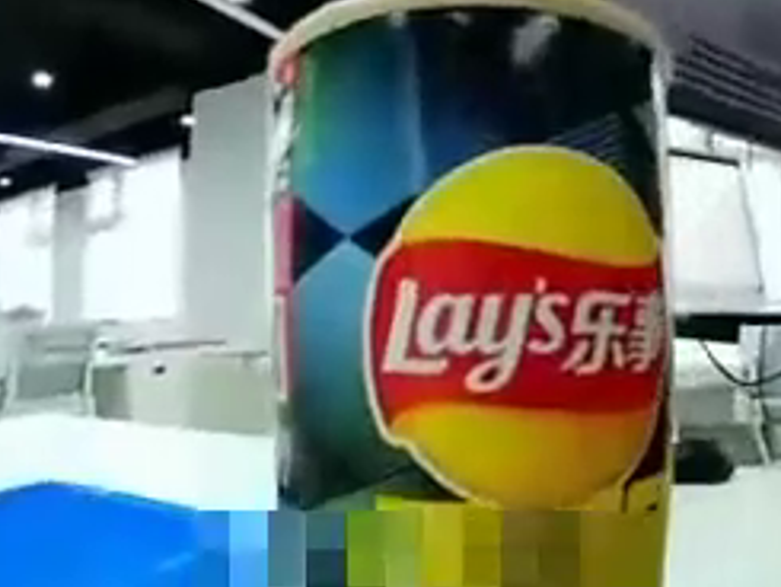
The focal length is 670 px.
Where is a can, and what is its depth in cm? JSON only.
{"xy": [470, 129], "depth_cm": 8.1}
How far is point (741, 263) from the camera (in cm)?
99.9
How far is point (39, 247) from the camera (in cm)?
528.5
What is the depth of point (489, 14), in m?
0.079
